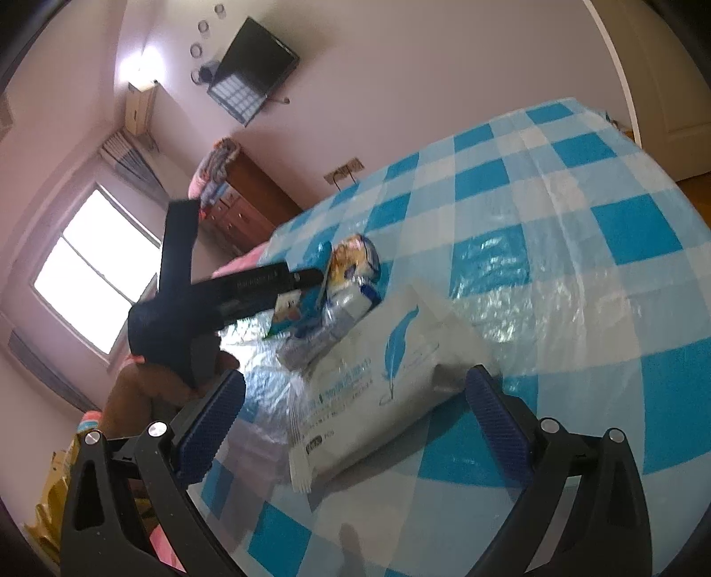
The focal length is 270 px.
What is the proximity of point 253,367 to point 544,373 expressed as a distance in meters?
0.277

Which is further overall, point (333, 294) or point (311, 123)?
point (311, 123)

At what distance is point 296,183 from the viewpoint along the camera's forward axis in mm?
1980

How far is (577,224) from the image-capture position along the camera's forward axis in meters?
0.135

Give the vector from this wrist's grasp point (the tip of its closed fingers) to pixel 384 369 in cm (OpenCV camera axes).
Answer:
(1.3, 0.5, 1.8)

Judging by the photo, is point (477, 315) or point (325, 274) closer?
point (477, 315)

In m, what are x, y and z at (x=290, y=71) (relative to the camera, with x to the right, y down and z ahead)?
(-0.361, -1.189, 1.067)

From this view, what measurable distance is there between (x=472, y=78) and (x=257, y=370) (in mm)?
1341

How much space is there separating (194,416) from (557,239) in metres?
0.211

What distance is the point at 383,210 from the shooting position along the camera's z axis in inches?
12.38

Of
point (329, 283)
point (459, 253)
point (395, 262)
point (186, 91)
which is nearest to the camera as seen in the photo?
point (459, 253)

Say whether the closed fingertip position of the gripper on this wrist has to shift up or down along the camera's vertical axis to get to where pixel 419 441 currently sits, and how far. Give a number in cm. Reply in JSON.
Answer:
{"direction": "down", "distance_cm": 4.2}

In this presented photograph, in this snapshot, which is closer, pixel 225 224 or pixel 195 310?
pixel 195 310

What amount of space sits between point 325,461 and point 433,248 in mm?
175

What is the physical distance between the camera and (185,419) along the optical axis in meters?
0.070

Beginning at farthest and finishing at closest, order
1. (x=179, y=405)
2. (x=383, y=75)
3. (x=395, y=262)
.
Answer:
(x=383, y=75), (x=395, y=262), (x=179, y=405)

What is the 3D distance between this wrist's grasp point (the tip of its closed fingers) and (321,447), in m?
0.057

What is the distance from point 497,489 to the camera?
0.284ft

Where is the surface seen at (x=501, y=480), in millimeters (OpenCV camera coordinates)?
(64, 83, 89)

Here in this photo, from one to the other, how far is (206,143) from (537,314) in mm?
2627

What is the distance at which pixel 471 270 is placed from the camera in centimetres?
17.7

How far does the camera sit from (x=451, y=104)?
3.336ft

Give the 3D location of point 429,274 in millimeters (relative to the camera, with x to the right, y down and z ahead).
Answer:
(53, -15, 202)

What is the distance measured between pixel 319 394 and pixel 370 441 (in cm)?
5.3

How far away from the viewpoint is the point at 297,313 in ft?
0.806

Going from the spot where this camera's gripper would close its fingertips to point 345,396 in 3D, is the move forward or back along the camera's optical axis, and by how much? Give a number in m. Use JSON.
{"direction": "forward", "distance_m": 0.024}

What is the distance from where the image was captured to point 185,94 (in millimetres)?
1410
